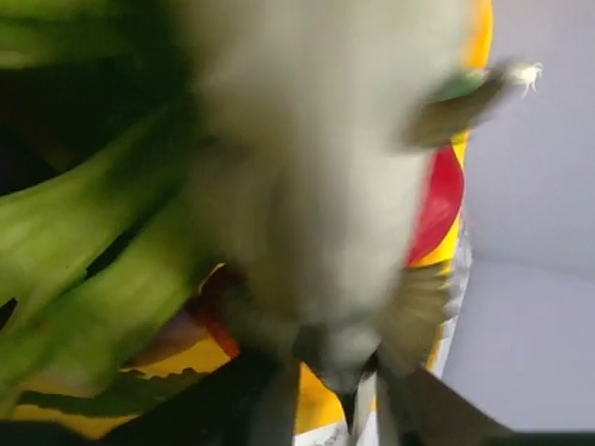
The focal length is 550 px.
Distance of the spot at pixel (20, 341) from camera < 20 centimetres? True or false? true
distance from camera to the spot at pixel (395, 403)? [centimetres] around 8.9 centimetres
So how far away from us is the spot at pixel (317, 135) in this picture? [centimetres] around 7.7 centimetres
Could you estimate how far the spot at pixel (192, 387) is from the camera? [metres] around 0.095 metres
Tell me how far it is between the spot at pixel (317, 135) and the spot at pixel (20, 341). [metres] around 0.060 metres
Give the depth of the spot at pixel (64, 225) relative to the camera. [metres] around 0.097 metres
